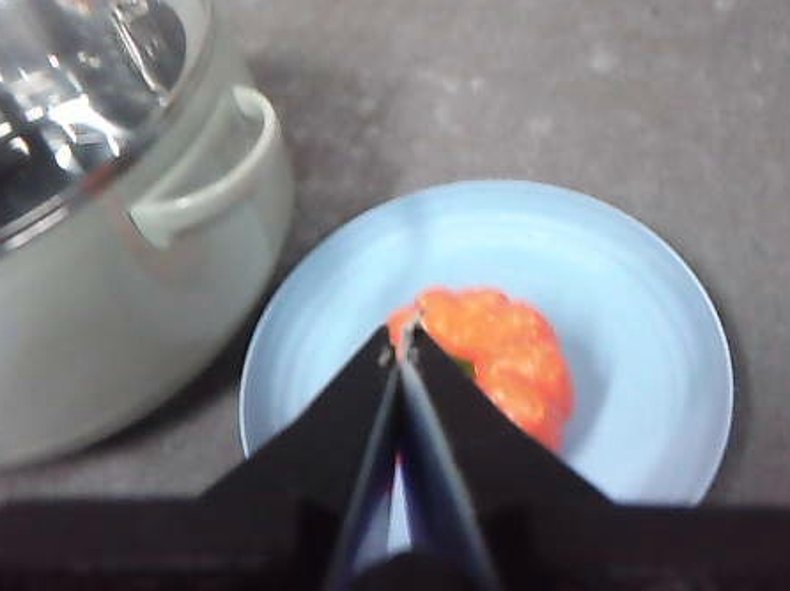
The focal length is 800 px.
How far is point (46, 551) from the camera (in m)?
0.053
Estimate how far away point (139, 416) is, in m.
0.344
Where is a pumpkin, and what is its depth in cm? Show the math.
Position in the image: (502, 363)
Edges: (420, 293), (574, 401)
Span in pixels = sqrt((574 - 420)^2 + (401 - 293)^2) = 188 px
Actual span ≈ 7.1 cm
Distance = focal length * actual span / span in pixels = 800 * 7.1 / 188 = 30.2 cm
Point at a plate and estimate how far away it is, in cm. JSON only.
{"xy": [635, 356], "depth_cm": 34.0}
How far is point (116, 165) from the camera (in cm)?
28.3
